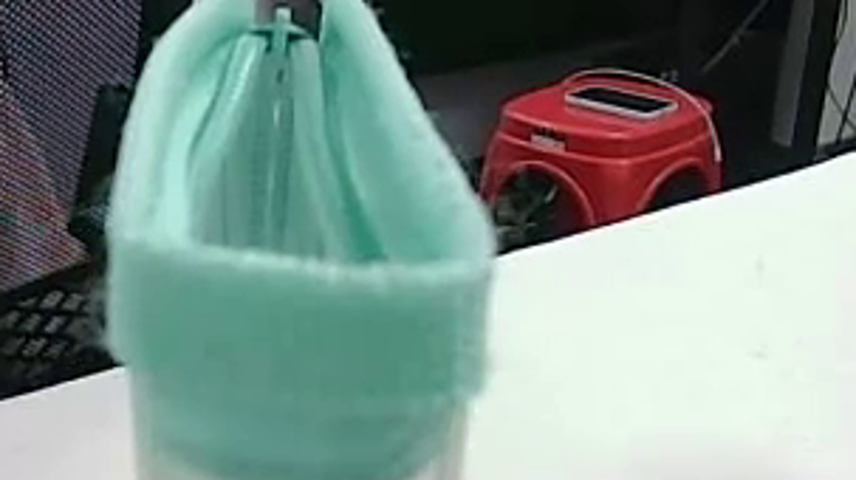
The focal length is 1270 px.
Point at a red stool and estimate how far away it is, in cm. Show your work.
Location: (591, 151)
Edge pixels: (483, 179), (709, 117)
Apparent size = sqrt((709 - 483)^2 + (179 - 117)^2) = 234 px
Real size ≈ 42.3 cm
Depth = focal length * real size / apparent size = 1270 * 42.3 / 234 = 229.6 cm
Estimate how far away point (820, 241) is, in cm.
63.9
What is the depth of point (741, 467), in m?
0.462
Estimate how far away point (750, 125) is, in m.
2.598
